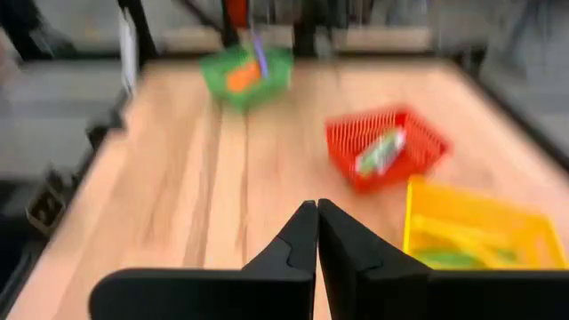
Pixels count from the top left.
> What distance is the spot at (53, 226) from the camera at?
34.1cm
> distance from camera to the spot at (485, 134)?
50.6cm
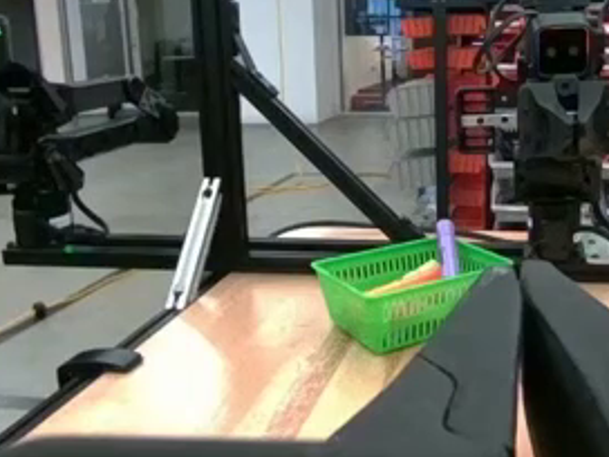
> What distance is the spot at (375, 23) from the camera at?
459.7cm
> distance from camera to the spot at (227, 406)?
55.2cm
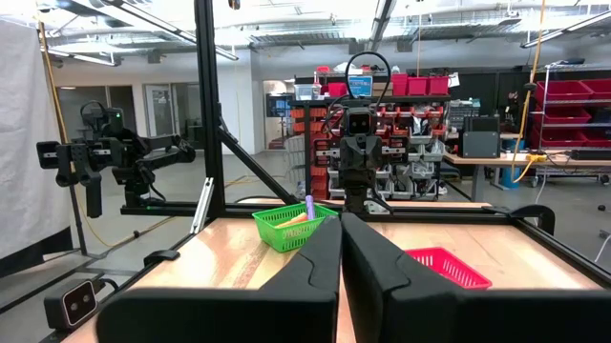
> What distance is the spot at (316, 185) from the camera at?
260.7cm
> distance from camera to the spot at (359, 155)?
55.2cm
